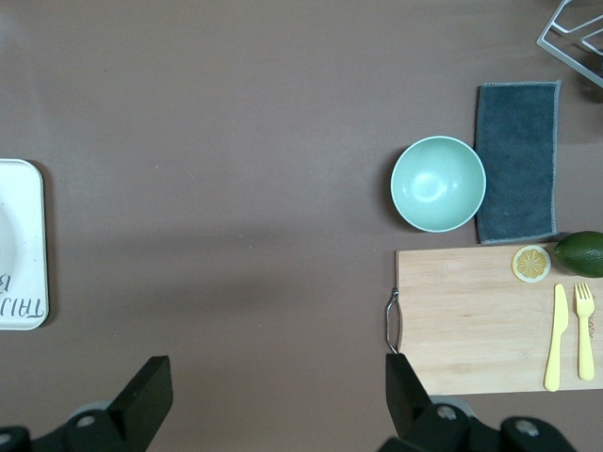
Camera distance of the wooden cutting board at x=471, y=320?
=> 56.5 cm
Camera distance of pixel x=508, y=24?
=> 53.4 cm
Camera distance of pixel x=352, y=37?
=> 53.5 cm
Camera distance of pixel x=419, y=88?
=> 54.3 cm
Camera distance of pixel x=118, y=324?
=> 57.6 cm
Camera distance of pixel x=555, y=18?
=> 53.1 cm
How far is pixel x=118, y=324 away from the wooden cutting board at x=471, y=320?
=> 55.7 cm
